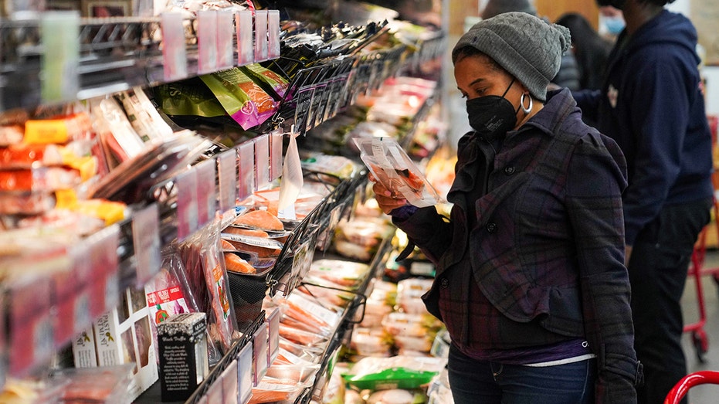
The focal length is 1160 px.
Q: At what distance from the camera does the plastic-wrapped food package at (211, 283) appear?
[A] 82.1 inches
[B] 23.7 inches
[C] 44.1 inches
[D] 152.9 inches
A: A
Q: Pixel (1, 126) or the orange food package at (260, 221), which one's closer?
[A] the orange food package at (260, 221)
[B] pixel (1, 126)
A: B
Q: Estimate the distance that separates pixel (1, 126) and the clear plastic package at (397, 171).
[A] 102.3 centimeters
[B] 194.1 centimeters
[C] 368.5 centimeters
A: A
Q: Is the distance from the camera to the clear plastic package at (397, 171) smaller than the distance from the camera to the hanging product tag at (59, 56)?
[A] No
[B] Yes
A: A
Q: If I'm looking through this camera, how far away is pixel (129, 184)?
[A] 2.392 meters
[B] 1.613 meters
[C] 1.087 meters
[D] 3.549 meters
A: B
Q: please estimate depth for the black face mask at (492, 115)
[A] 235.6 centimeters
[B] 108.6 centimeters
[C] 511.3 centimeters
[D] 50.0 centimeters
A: A
